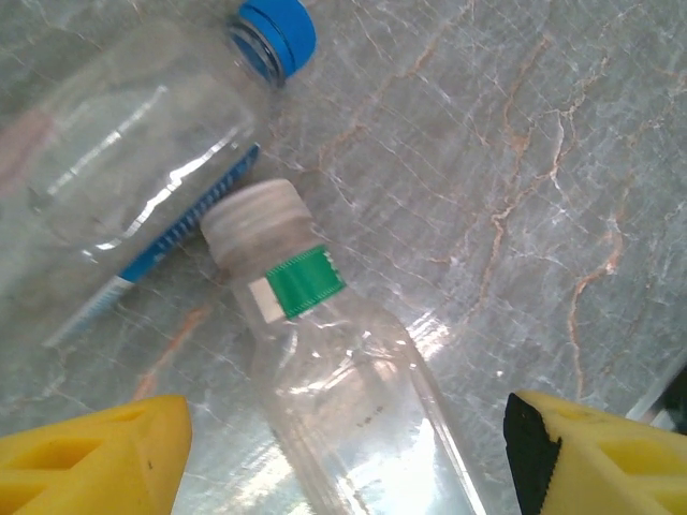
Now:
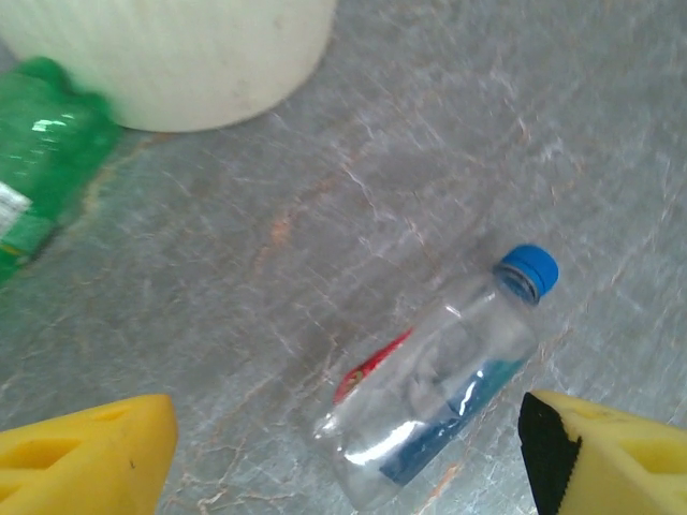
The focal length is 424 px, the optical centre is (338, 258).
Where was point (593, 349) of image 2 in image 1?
[387, 150]
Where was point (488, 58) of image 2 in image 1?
out of view
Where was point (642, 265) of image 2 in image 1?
[456, 42]
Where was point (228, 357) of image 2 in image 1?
out of view
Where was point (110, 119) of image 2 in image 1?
out of view
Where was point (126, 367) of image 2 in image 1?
out of view
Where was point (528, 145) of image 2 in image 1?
out of view
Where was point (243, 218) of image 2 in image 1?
out of view
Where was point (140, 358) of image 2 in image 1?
out of view
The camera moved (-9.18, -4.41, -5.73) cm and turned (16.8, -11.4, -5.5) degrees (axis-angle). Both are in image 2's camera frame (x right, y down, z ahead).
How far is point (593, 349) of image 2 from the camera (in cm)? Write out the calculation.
Same point in image 1: (387, 150)
Lens distortion: small
With the camera's turn undone = (387, 150) rotated by (-16.8, 11.4, 5.5) degrees = (478, 284)
Disparity in x = 478 - 593 = -115 px
Pixels from centre = 478 - 338 = 140 px
Depth = (focal length * move right - pixels from centre * move ahead) / disparity = (424 * (-9.18) - 140 * (-5.73)) / (-115) = (-3892.32 - (-802.2)) / (-115) = -3090.12 / (-115) = 26.9 cm
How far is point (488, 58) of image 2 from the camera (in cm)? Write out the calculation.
Same point in image 1: out of view, so can't triangulate
Depth by eye: about 32.5 cm
